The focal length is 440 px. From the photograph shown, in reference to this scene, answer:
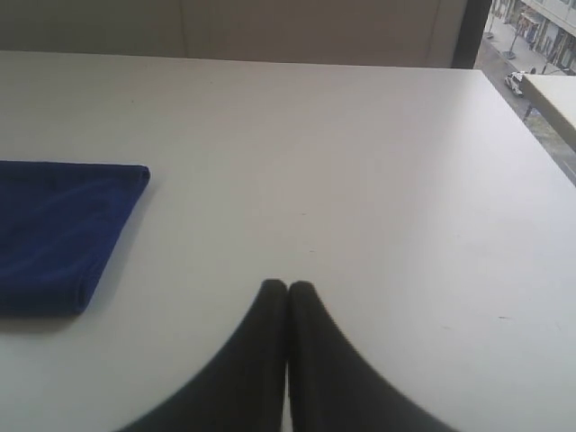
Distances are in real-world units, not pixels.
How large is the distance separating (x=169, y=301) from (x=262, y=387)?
258mm

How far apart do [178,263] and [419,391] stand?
0.623 ft

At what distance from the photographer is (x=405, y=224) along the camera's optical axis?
1.266ft

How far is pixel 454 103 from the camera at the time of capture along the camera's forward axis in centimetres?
58.2

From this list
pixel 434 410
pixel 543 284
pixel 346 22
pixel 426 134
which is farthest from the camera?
pixel 346 22

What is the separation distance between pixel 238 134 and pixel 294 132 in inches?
2.55

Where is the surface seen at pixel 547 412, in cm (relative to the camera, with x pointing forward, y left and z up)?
(25.7, -15.0, -12.4)

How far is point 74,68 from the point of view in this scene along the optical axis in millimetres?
634

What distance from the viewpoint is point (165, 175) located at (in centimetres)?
43.4

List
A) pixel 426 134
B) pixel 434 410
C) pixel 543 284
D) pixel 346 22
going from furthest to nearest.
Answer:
1. pixel 346 22
2. pixel 426 134
3. pixel 543 284
4. pixel 434 410

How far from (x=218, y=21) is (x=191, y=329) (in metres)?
0.614

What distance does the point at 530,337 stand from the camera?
29.8 cm

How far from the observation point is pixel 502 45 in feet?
8.528

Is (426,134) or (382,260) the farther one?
(426,134)

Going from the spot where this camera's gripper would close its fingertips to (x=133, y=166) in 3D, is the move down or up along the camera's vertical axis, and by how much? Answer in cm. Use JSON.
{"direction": "up", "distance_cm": 6.1}

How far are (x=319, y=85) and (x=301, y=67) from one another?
0.220 feet

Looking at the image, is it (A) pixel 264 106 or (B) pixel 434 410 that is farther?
(A) pixel 264 106

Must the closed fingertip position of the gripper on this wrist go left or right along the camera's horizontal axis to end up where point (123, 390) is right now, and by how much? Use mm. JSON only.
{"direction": "left", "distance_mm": 94}

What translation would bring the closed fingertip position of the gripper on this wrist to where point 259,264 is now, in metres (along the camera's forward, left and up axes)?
(0.223, 0.021, -0.020)

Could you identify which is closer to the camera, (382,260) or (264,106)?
(382,260)

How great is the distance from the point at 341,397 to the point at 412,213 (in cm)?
34.8

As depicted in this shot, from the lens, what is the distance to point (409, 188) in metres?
0.428

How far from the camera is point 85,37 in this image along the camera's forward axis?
0.770 metres

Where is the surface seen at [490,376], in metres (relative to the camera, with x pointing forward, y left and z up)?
(0.275, -0.125, -0.110)

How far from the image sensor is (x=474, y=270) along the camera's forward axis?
346 mm

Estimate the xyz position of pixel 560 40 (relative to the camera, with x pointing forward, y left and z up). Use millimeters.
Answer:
(2299, -1404, 810)

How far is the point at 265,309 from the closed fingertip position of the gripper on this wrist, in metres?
0.024
